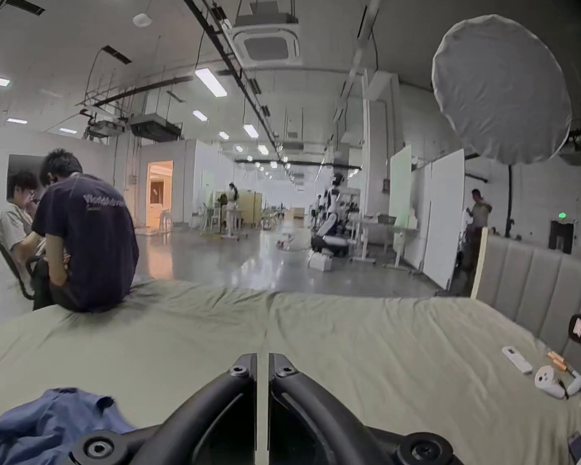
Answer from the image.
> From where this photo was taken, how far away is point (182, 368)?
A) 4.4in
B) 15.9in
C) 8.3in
B) 15.9in
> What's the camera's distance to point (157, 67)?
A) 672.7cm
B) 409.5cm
B) 409.5cm
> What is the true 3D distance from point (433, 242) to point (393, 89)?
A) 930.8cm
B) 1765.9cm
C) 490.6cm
C) 490.6cm
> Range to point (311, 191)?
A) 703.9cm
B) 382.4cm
A) 703.9cm
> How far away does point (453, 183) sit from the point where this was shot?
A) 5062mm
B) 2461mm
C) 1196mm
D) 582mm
B) 2461mm
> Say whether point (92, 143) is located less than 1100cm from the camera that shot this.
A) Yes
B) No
A) Yes
